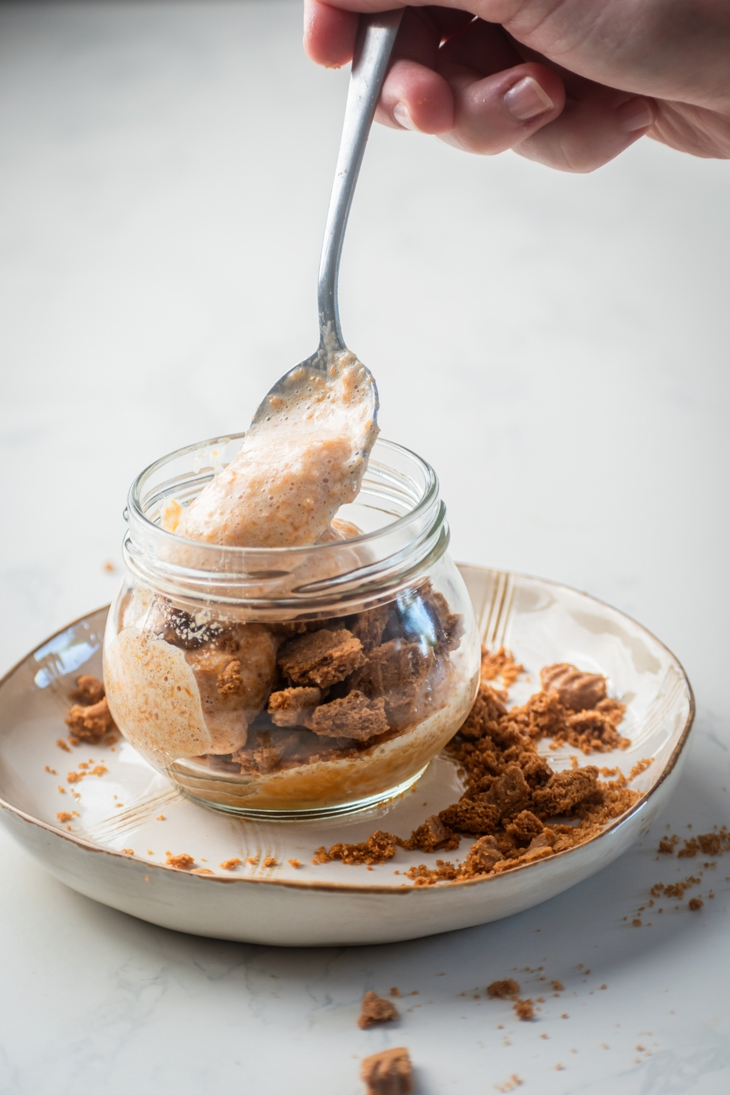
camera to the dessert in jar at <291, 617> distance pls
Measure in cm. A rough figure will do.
34
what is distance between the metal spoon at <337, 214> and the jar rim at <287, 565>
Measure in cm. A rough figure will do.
10
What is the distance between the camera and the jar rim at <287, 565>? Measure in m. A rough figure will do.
0.34
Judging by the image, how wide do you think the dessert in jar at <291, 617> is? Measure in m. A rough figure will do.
0.08
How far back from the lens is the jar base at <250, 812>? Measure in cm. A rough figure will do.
37
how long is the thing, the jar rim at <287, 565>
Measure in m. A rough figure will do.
0.07
